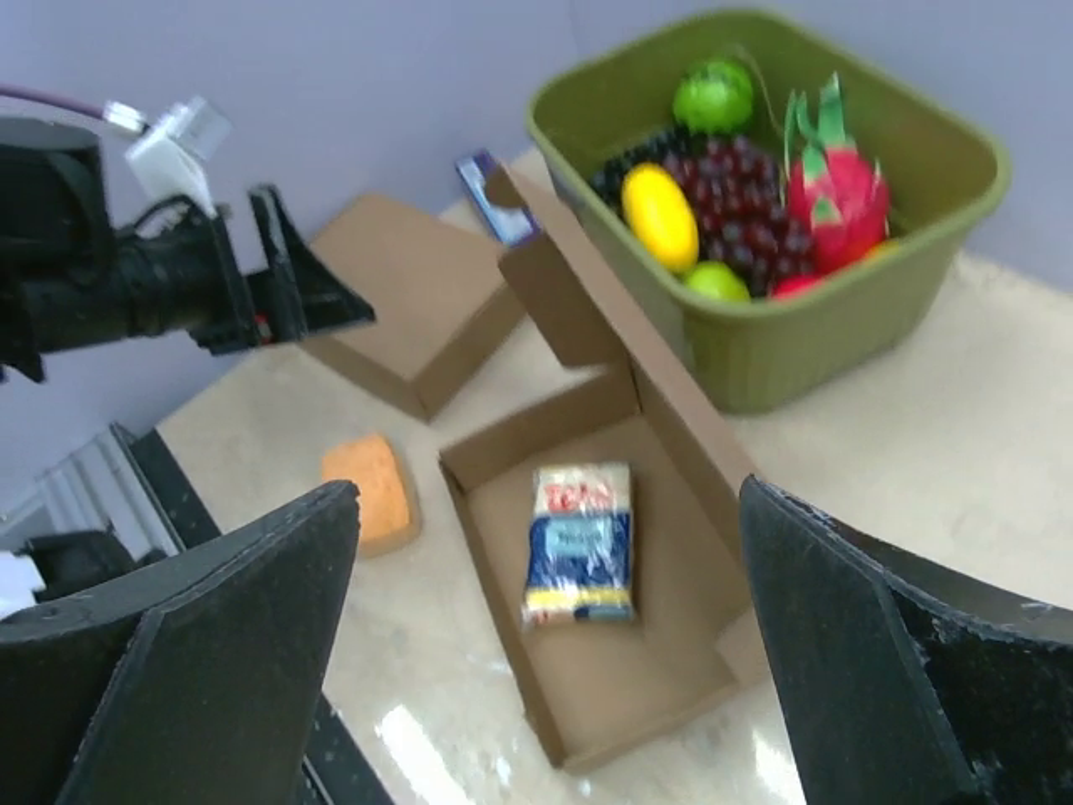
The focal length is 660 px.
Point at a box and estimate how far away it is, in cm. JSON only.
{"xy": [606, 686], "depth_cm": 47.9}
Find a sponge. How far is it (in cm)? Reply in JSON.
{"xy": [366, 462], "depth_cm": 59.7}
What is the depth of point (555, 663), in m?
0.496
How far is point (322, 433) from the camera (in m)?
0.669
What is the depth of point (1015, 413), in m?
0.537
